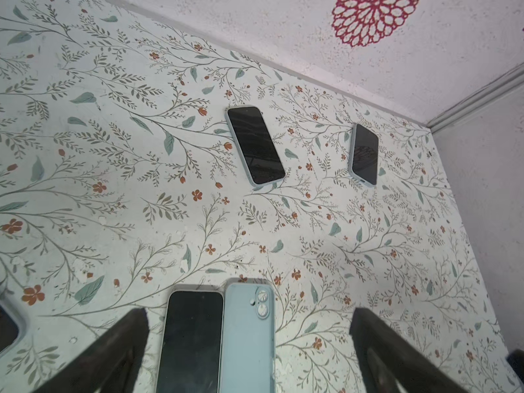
Input: how far left right up down to get on the phone case located at x=247, y=354
In centimeters, please. No need to be exact.
Output: left 0, down 22
Input: Tell me the along-axis distance from the gripper's tips to the phone case located at x=247, y=354. In centimeters, please. No need to be exact. Digits only.
Output: 11
